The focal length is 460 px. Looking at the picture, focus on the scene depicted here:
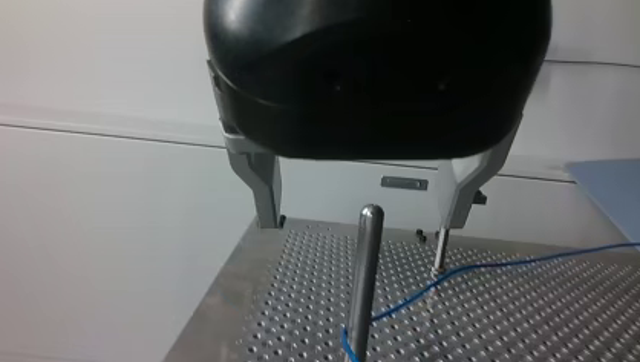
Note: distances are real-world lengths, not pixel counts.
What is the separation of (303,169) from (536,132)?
674 millimetres

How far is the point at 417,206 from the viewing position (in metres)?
1.173

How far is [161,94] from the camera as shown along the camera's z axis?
136.2 centimetres

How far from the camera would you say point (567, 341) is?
430mm

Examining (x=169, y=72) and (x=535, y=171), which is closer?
(x=535, y=171)

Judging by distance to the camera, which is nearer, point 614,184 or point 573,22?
point 614,184

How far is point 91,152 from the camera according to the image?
1.183 m

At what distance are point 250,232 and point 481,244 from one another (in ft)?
1.120

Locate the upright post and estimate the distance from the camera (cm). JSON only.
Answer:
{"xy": [366, 278], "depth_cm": 22.6}

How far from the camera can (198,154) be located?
3.840 ft

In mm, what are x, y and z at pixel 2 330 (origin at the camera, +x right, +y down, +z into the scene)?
(-906, 426, 1327)

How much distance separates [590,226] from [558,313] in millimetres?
805

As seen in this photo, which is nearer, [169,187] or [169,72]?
[169,187]

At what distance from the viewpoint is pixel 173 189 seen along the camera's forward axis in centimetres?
119.6

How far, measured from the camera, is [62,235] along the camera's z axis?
49.01 inches

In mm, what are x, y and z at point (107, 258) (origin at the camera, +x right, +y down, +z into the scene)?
(-568, 208, 1254)

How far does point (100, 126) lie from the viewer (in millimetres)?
1187

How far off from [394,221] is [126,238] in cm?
70.5
